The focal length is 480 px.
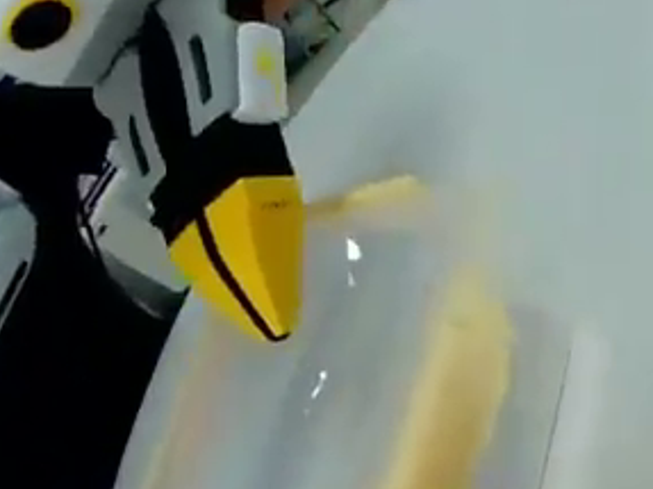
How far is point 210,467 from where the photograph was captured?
29.0 centimetres

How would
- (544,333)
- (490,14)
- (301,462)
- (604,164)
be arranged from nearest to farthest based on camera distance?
(544,333)
(604,164)
(301,462)
(490,14)

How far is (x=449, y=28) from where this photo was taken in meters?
0.477

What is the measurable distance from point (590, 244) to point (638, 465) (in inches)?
3.93

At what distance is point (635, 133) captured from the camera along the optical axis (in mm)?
202

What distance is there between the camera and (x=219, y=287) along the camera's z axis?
152 millimetres

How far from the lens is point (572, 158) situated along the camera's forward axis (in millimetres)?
224

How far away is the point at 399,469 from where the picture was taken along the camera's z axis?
185 mm

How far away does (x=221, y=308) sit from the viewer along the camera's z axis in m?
0.156

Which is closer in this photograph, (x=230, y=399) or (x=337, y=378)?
(x=337, y=378)

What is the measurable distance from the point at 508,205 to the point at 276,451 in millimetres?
184

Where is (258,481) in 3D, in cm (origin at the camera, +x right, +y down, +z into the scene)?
(-4.6, 12.9, 24.7)

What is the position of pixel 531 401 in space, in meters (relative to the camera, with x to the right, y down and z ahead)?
(0.075, 0.059, 0.160)

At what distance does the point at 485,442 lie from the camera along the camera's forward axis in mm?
163

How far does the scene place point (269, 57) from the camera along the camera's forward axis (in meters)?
0.148

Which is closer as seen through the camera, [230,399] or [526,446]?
[526,446]

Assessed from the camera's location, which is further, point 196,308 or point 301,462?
point 196,308

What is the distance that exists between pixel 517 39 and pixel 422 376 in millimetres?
300

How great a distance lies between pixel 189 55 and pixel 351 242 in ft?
0.642

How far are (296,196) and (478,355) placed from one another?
10.5cm

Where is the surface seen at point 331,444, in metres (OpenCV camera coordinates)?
(-0.002, 0.097, 0.222)

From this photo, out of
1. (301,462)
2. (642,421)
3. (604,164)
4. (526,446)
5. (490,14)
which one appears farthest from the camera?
(490,14)

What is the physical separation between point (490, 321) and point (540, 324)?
25 millimetres
